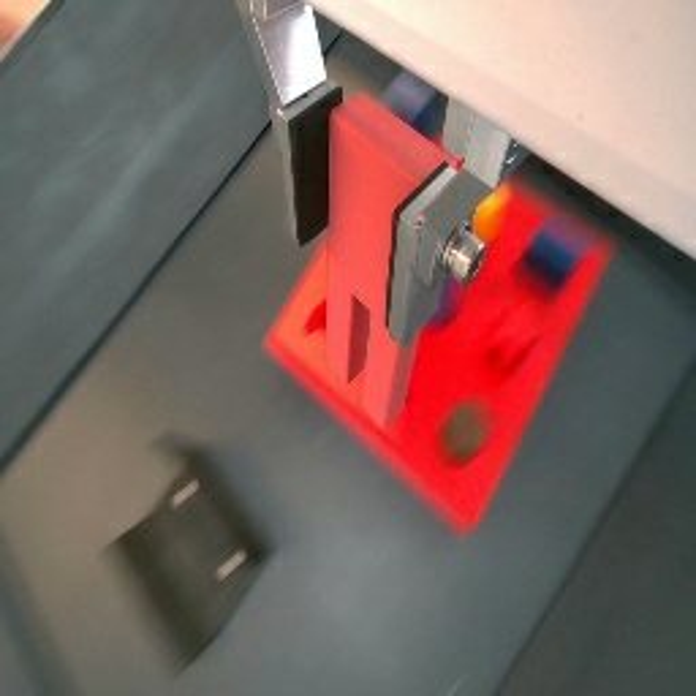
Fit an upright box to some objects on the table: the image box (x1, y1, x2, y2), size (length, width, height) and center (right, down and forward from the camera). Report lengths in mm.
1. black plastic part: [117, 446, 264, 663], [117, 108, 61], [-153, 145, 407] mm

